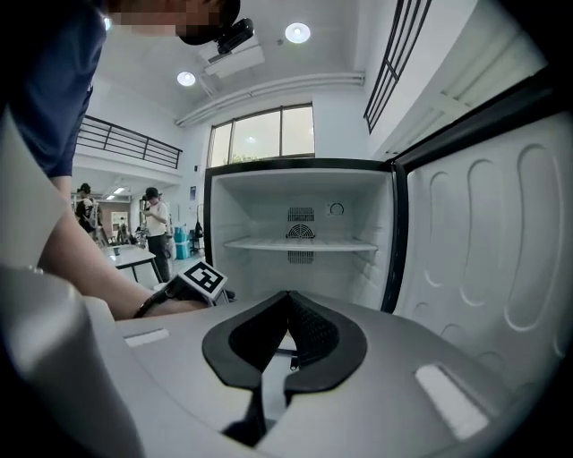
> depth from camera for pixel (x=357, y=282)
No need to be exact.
36 centimeters
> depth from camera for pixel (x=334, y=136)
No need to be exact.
244 centimeters
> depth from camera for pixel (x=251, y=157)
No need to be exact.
321 centimeters
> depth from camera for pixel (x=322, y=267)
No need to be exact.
45 centimeters
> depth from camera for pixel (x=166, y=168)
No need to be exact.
288 centimeters
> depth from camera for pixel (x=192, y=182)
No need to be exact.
324 centimeters
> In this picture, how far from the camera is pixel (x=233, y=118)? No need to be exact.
317 centimeters
